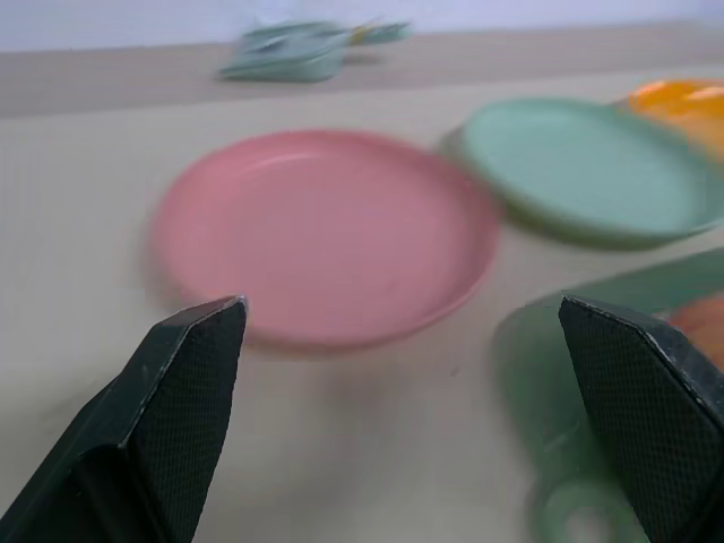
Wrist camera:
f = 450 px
Query: In this image, which is closer: point <318, 37> or point <187, 513>?
Result: Point <187, 513>.
Query: Camera distance of point <631, 320>?
Result: About 8 cm.
Query: I'd like to know which is nearer the camera: point <278, 32> or point <241, 147>.
Result: Point <241, 147>.
Query: the depth at point <213, 208>?
Result: About 28 cm.
Query: Camera distance of point <515, 450>?
Result: About 18 cm.
Query: How much distance lies between point <318, 37> and point <278, 32>, point to point?
Result: About 7 cm.
